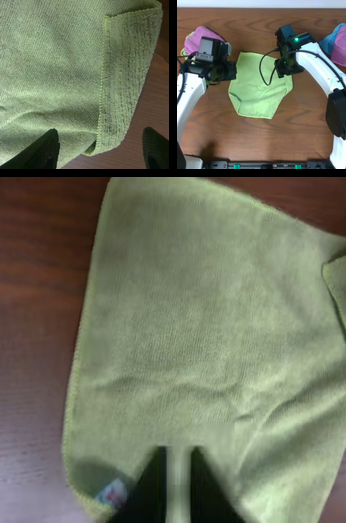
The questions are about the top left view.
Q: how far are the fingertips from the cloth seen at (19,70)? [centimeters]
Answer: around 11.5 centimeters
